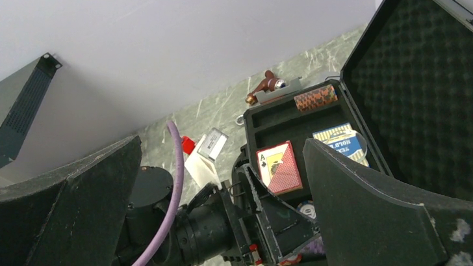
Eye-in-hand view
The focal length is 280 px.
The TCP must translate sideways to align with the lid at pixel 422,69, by 27.4 cm to the right.
